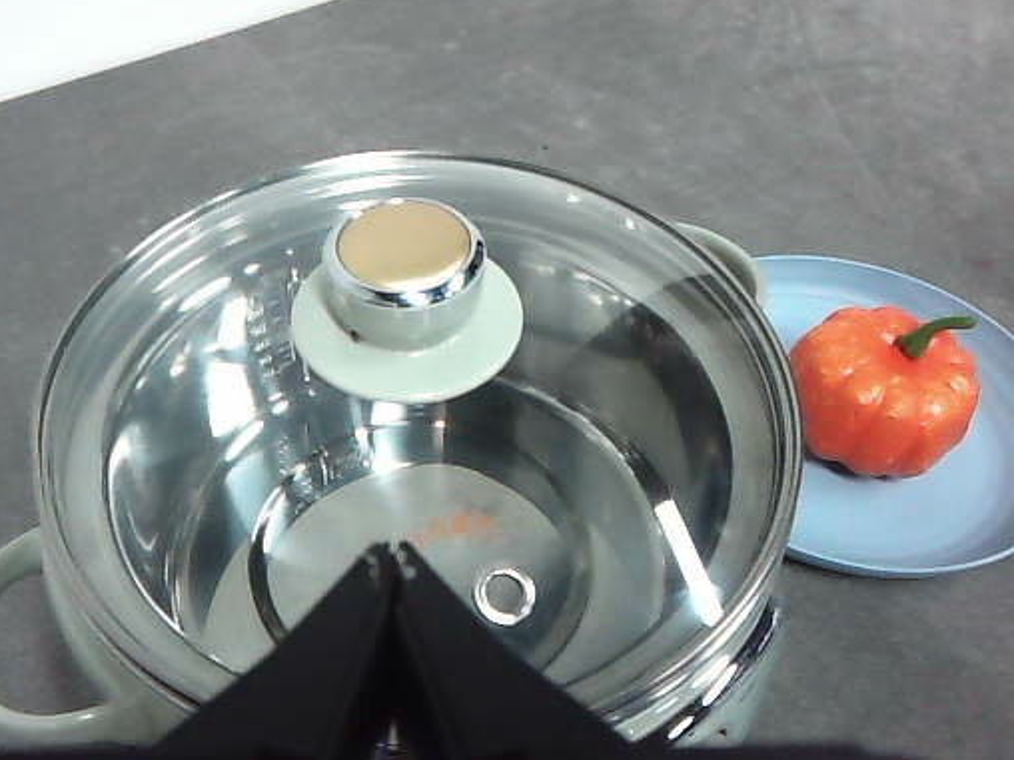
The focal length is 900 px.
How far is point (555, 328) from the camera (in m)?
0.36
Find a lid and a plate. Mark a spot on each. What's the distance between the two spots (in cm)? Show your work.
Lid: at (595, 487), depth ≈ 37.7 cm
Plate: at (945, 519), depth ≈ 40.7 cm
Difference in the image plane ≈ 16.3 cm
Depth difference = 40.7 - 37.7 = 3.0 cm
Distance = √(difference in the image plane² + depth difference²) = √(16.3² + 3.0²) = 16.6 cm
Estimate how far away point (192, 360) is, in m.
0.34
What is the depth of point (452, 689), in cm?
8.8
